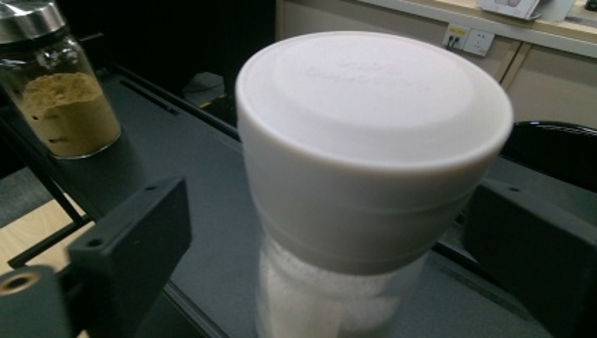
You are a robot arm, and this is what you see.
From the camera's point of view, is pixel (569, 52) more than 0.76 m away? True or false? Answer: true
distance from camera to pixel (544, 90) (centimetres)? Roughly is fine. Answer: 150 cm or so.
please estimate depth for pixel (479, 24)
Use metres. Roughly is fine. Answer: Roughly 1.46 m.
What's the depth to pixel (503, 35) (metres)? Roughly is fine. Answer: 1.43 m from the camera.
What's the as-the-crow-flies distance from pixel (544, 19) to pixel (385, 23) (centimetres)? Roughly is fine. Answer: 75 cm or so.
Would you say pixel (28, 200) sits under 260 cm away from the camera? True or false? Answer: true
